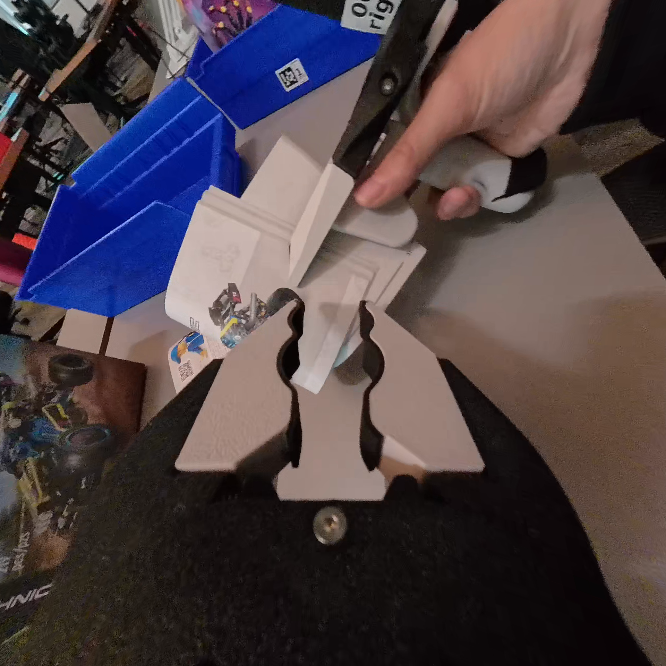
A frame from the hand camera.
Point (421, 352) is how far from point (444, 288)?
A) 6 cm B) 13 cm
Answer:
B
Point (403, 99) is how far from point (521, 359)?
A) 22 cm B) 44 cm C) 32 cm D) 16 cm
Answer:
D
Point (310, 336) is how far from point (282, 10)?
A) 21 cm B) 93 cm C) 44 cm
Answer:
C
